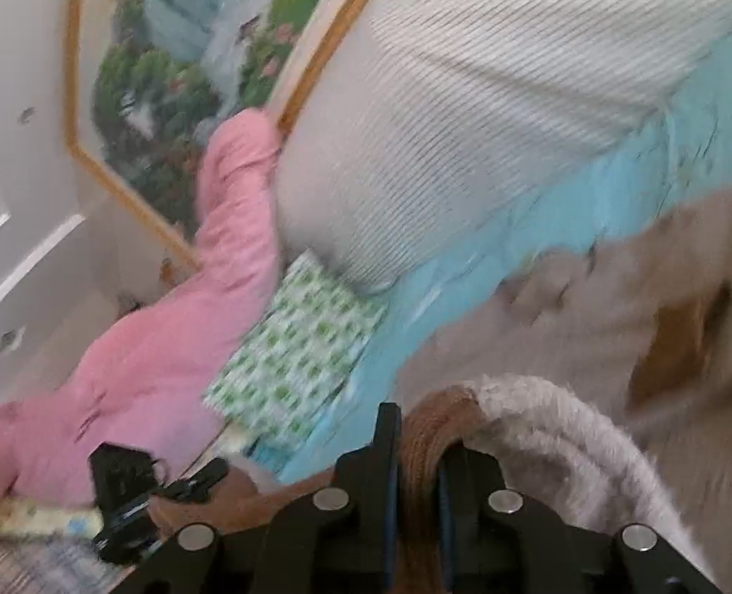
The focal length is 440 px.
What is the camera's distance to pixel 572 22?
42.7 cm

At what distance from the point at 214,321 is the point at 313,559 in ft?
2.52

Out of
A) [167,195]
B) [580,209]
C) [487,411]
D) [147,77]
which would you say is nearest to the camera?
[487,411]

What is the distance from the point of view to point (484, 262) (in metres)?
0.58

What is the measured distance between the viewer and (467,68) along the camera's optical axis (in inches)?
19.94

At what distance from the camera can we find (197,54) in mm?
941

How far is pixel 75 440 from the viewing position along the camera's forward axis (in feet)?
2.24

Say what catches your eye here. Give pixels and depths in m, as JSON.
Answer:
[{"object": "sweater", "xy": [702, 332], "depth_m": 0.192}, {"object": "hem", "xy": [433, 424], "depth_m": 0.096}]

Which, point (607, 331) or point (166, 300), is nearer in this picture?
point (607, 331)

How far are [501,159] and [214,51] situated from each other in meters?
0.77

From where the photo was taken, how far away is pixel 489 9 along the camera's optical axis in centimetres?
45.9

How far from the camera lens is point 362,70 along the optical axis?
0.58 m

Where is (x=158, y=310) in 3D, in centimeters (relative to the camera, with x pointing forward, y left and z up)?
(82.7, 42.2, -2.3)

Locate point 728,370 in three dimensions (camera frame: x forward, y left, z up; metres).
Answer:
(0.165, -0.180, -0.036)

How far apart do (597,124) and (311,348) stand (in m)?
0.60

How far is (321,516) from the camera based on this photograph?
0.07 m

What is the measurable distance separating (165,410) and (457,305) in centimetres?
54.8

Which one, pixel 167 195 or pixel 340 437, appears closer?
pixel 340 437
